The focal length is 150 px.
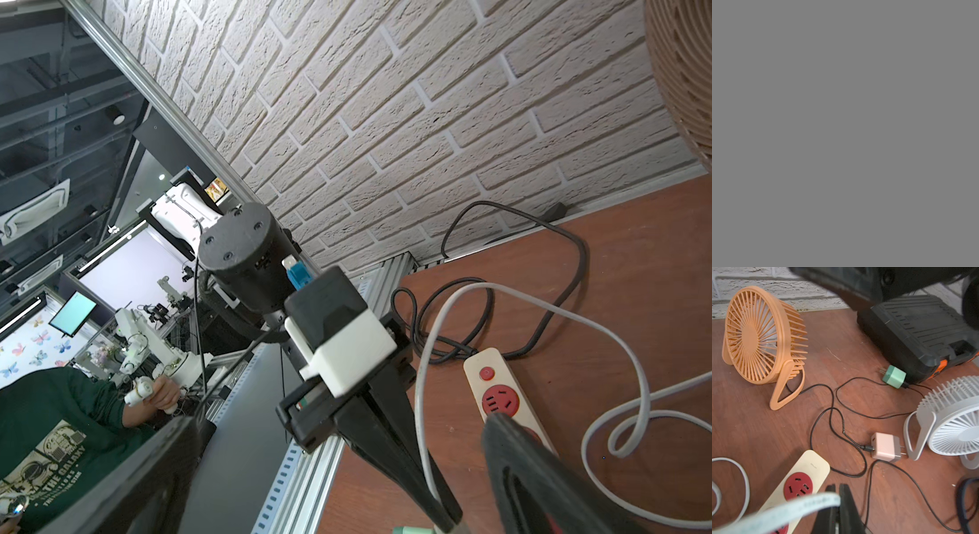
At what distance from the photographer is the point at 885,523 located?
0.715 feet

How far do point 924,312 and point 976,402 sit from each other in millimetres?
354

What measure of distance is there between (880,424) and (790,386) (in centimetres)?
19.4

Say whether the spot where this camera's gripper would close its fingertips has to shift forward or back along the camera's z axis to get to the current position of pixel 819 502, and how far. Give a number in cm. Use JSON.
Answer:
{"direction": "back", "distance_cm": 2.7}

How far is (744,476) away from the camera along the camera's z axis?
7.72 inches

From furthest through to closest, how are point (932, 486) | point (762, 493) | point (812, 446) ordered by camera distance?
point (932, 486)
point (812, 446)
point (762, 493)

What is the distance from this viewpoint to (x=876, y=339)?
422 millimetres

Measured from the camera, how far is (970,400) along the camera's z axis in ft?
0.726

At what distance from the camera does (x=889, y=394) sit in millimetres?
357

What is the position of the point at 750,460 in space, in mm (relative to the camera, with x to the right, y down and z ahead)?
(-139, 83, 210)

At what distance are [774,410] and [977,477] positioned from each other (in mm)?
397

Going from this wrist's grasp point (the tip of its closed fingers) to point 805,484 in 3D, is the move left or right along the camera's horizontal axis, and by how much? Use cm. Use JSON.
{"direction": "left", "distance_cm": 4.7}

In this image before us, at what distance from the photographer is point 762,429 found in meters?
0.237

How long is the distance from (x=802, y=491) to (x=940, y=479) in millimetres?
252

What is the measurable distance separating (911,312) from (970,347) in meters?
0.193

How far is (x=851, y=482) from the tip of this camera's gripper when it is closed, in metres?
0.156

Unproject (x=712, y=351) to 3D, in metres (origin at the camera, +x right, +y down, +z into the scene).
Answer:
(-0.269, -0.091, 0.291)

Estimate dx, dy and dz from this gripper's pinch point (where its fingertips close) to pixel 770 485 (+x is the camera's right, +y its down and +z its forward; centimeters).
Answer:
(-10.1, 5.8, 10.7)

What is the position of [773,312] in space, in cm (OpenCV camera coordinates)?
(-9.5, -10.6, 19.3)

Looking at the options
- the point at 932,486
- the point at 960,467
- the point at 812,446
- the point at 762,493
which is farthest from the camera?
the point at 960,467

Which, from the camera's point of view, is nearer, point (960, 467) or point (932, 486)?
point (932, 486)

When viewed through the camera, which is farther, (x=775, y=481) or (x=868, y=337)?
(x=868, y=337)

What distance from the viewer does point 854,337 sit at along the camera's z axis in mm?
440

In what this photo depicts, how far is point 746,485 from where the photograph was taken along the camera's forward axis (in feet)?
0.629

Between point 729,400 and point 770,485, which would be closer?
point 770,485

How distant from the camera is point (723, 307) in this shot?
36.6 cm

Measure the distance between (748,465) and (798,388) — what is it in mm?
142
